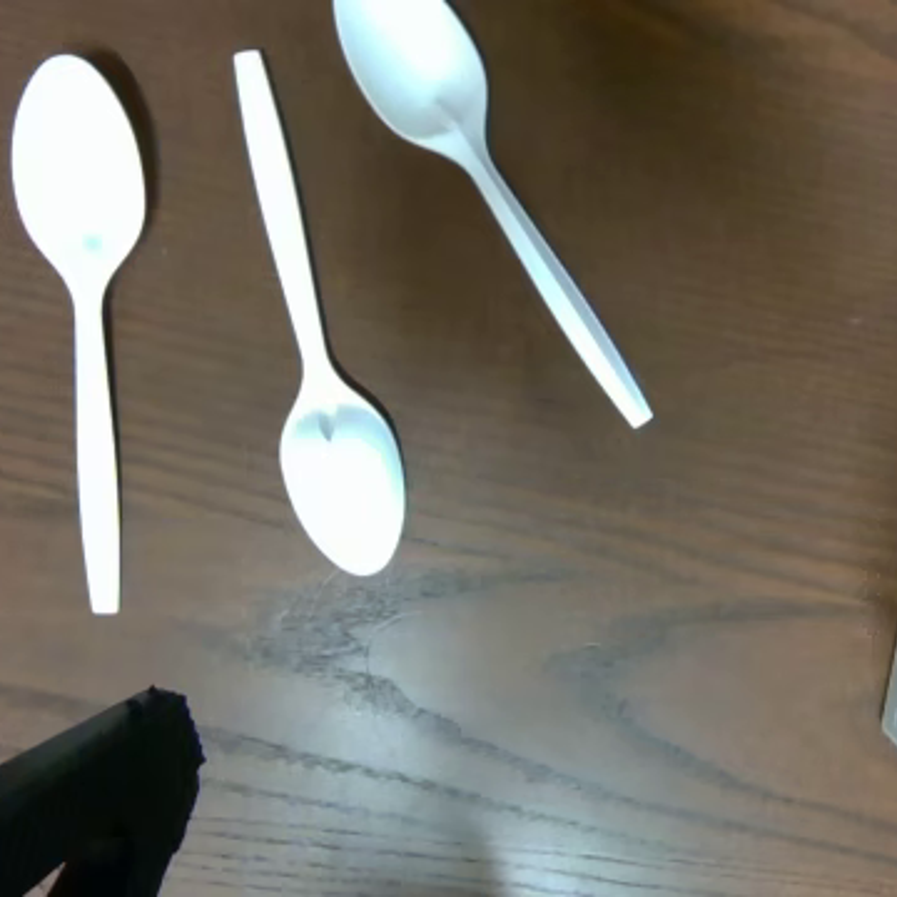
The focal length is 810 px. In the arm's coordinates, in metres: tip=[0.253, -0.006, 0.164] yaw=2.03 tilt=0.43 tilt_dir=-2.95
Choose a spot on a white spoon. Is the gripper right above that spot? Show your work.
White spoon: at (337, 447)
Going straight down, the gripper lands at: (501, 531)
Error right in the picture ~ -0.052 m
Error up in the picture ~ 0.027 m
Picture right, in the arm's axes = (cos(yaw), sin(yaw)) = (cos(2.03), sin(2.03)) = (-0.443, 0.896)
Picture up, in the arm's axes = (-sin(yaw), cos(yaw)) = (-0.896, -0.443)
Move = error right * picture right + error up * picture up = -0.052 * (-0.443, 0.896) + 0.027 * (-0.896, -0.443) = (-0.001, -0.059) m
Target = tip + move = (0.253, -0.006) + (-0.001, -0.059) = (0.252, -0.065) m
Length of the move = sqrt((-0.001)**2 + (-0.059)**2) = 0.059 m
Lined up (within 0.02 m)? 0.059 >= 0.02, so no
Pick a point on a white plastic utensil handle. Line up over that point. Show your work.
White plastic utensil handle: at (257, 110)
Going straight down, the gripper lands at: (501, 531)
Error right in the picture ~ -0.077 m
Error up in the picture ~ 0.133 m
Picture right, in the arm's axes = (cos(yaw), sin(yaw)) = (cos(2.03), sin(2.03)) = (-0.443, 0.896)
Picture up, in the arm's axes = (-sin(yaw), cos(yaw)) = (-0.896, -0.443)
Move = error right * picture right + error up * picture up = -0.077 * (-0.443, 0.896) + 0.133 * (-0.896, -0.443) = (-0.085, -0.128) m
Target = tip + move = (0.253, -0.006) + (-0.085, -0.128) = (0.168, -0.134) m
Length of the move = sqrt((-0.085)**2 + (-0.128)**2) = 0.154 m
Lined up before moving (within 0.02 m)? 0.154 >= 0.02, so no
